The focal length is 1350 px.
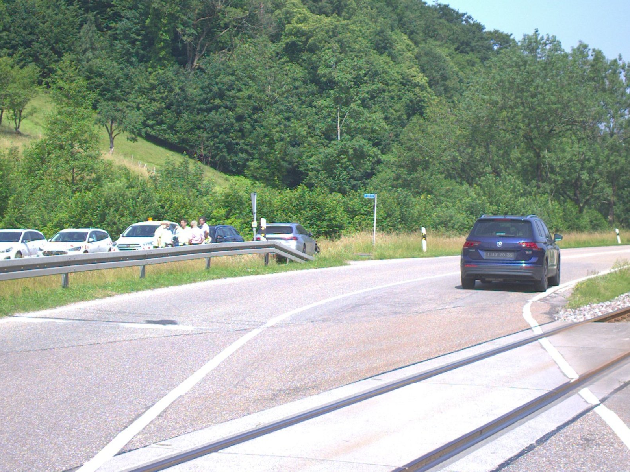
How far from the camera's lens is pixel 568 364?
43.7 ft

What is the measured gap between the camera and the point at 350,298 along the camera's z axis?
23032mm

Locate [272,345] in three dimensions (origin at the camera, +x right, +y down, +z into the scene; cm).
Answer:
(-47, 119, 1470)

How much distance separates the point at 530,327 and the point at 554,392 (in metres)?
6.45

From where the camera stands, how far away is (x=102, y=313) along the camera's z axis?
1801 centimetres

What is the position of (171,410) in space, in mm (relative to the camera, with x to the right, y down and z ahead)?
(-1064, 1292, 10025)

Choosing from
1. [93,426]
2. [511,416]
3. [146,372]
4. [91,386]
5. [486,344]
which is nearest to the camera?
[93,426]

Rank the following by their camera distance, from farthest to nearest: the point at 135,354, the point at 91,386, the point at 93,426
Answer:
the point at 135,354 > the point at 91,386 > the point at 93,426

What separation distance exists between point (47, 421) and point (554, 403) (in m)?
4.08

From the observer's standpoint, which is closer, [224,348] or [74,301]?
[224,348]

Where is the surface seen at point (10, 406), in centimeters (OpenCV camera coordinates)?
(-222, 124, 982)

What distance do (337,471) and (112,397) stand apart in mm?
3187

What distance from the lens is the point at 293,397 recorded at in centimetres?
1098

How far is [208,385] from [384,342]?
4.40 m

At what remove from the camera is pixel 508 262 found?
91.0ft

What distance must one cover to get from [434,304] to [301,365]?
9.59 m

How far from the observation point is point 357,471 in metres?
7.71

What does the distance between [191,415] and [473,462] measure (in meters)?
2.44

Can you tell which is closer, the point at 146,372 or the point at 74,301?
the point at 146,372

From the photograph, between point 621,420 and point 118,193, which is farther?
point 118,193

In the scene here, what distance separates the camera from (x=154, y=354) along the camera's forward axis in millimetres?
13543

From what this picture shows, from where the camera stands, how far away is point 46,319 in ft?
55.4

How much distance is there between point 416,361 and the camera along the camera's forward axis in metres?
13.7
